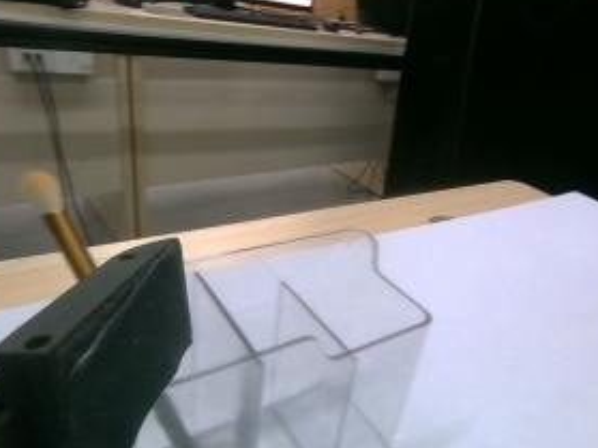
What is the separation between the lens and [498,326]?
339 mm

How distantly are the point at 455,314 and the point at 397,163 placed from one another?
1.233 meters

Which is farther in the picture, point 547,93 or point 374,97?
point 374,97

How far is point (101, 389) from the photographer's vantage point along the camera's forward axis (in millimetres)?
68

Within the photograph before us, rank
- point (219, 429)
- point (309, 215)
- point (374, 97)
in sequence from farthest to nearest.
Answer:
point (374, 97) > point (309, 215) > point (219, 429)

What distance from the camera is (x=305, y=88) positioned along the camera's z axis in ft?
5.484

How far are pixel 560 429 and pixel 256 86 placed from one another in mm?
1454

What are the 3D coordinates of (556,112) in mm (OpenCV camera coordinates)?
(756, -329, 1282)

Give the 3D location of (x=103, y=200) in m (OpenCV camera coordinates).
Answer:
(-0.620, -0.076, 1.585)

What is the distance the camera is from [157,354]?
0.277 ft

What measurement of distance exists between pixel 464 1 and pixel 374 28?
71.3 centimetres

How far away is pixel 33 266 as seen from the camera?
15.44 inches

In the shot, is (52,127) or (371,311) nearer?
(371,311)

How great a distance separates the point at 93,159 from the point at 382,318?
1.319m

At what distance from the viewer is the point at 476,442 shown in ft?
0.805

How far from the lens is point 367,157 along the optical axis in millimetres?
2012

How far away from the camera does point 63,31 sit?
874 millimetres

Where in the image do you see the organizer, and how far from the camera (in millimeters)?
(296, 365), 161 millimeters
